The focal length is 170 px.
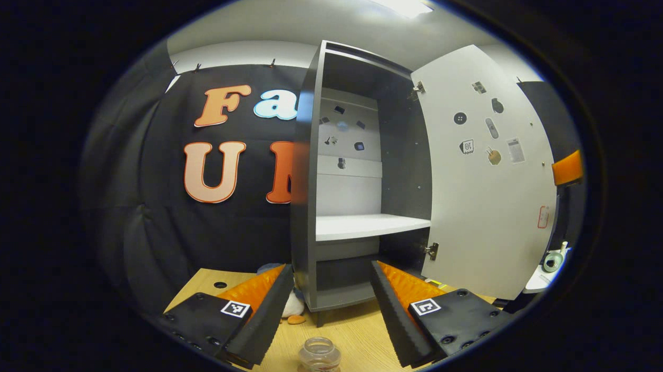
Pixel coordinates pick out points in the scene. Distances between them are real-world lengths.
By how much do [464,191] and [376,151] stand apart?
1.398 ft

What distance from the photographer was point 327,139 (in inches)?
24.17

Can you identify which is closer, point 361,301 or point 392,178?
point 361,301

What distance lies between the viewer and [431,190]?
422 millimetres

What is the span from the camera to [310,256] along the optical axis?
281 mm

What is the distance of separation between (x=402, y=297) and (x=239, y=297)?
0.11 metres

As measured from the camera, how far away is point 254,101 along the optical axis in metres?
0.69

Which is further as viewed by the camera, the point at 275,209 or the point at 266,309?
the point at 275,209

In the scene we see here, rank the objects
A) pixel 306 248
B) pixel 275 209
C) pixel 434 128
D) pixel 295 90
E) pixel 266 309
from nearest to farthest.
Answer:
pixel 266 309 < pixel 306 248 < pixel 434 128 < pixel 275 209 < pixel 295 90

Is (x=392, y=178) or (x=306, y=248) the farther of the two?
(x=392, y=178)

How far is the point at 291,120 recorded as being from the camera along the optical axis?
74.4 cm

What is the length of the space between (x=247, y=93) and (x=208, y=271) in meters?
1.02

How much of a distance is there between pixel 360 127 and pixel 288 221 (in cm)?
54.3

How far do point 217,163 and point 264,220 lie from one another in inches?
13.71

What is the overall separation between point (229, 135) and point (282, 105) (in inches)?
12.56

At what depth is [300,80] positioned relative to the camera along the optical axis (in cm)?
81.2

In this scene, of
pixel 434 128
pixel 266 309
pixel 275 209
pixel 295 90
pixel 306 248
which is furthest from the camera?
pixel 295 90

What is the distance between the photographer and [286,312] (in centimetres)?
32.8

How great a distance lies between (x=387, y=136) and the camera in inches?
25.40

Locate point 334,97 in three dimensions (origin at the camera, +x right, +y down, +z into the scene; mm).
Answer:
(17, -448, 653)

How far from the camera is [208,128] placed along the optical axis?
1.966 ft

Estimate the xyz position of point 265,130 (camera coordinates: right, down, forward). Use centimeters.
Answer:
(-29.7, -28.8, 68.9)

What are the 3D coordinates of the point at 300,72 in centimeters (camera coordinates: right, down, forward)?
(-19.2, -80.9, 82.0)
